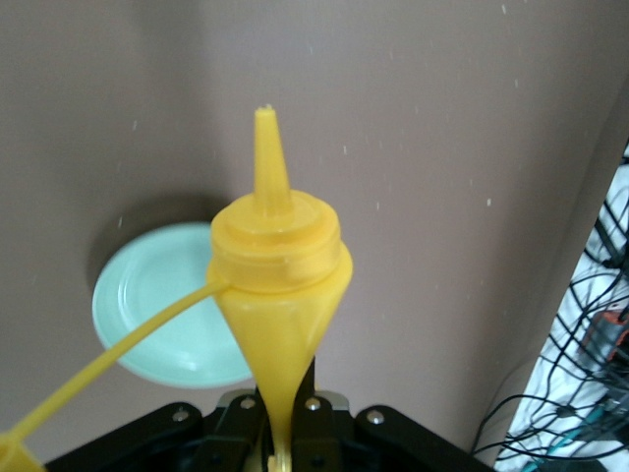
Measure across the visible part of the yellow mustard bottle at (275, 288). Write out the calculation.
True size ≈ 3.8 cm
Edges: (220, 308), (351, 263)
Size in the image = sqrt((351 - 220)^2 + (308 - 263)^2) = 139 px
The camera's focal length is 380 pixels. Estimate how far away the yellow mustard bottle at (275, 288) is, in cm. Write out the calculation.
Distance from the camera = focal length * true size / size in the image = 380 * 3.8 / 139 = 10.4 cm
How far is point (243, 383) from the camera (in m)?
0.468
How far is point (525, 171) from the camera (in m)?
0.397
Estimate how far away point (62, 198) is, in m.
0.318
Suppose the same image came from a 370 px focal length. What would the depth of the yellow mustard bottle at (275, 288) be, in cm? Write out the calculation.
Distance from the camera = focal length * true size / size in the image = 370 * 3.8 / 139 = 10.1 cm
